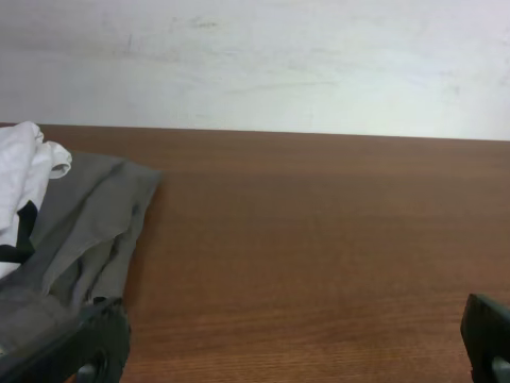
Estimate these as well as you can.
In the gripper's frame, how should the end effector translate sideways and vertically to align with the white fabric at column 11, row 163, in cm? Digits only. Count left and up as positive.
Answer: 25.0, -3.6
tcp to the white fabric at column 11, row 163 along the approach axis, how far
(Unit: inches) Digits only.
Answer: 8.1
